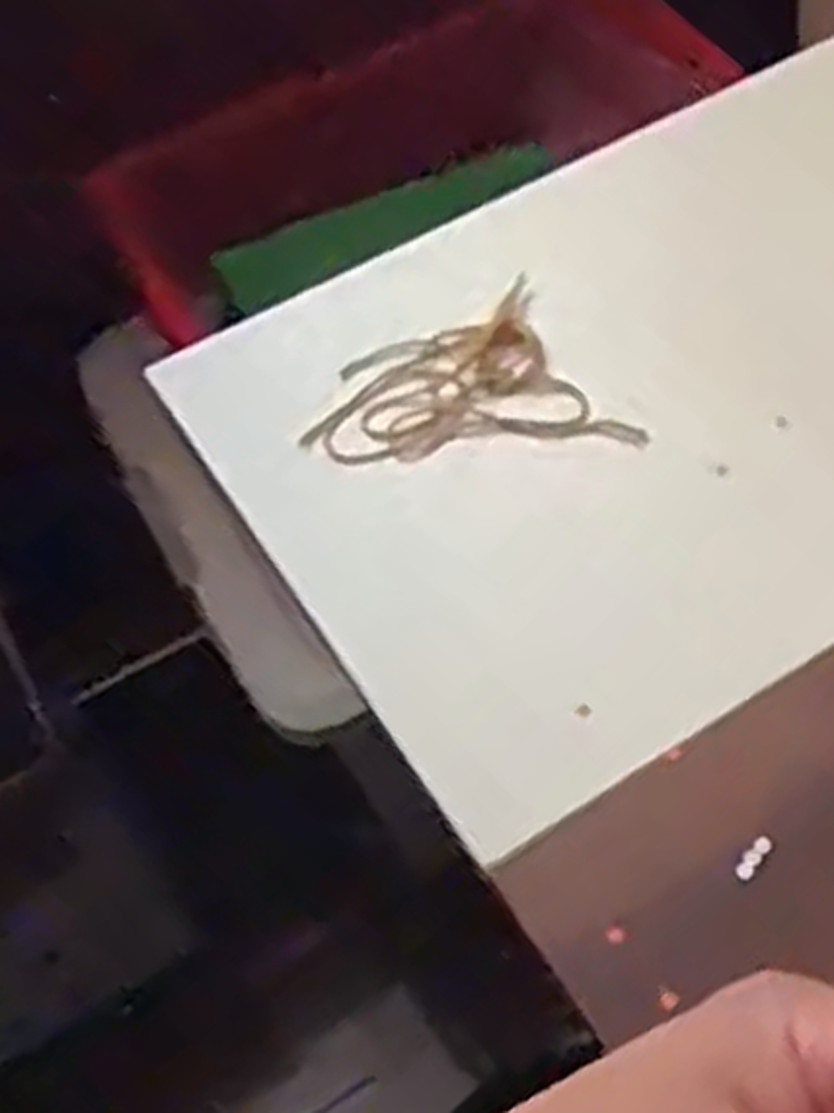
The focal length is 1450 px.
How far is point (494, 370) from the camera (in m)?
0.588
